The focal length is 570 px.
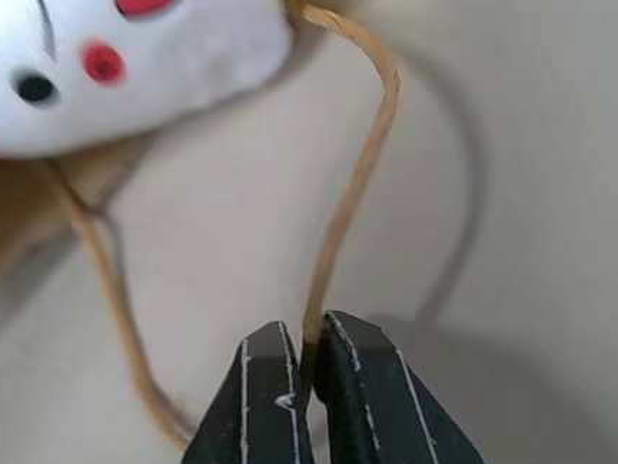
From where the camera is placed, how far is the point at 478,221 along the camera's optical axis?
10.9 cm

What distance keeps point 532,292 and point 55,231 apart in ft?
0.424

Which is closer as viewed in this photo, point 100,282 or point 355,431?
point 355,431

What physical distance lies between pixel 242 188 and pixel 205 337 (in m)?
0.036

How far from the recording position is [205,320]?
12.6cm

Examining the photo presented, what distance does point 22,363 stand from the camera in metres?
0.149

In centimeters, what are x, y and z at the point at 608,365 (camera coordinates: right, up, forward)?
(4.6, -2.1, 9.1)

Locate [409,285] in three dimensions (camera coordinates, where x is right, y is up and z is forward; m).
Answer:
(0.019, -0.010, 0.108)

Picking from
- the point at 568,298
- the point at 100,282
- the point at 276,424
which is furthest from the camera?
the point at 100,282

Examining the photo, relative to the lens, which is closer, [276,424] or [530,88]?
[276,424]

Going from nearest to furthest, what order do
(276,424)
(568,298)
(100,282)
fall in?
1. (276,424)
2. (568,298)
3. (100,282)

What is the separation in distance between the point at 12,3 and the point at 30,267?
7.8 centimetres

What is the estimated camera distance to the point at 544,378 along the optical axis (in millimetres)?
93

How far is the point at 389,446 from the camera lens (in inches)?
2.55

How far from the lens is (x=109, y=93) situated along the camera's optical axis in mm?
128

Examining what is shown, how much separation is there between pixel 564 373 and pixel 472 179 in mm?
38

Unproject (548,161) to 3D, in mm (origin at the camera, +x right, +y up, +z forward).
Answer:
(43, 12, 107)

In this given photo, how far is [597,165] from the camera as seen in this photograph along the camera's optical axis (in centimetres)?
10.4

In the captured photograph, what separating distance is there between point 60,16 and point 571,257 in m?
0.109

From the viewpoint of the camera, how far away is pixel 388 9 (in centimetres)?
13.0

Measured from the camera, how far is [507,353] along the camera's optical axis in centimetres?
9.8

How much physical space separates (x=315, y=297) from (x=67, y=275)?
79 millimetres

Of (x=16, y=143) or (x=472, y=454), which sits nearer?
(x=472, y=454)
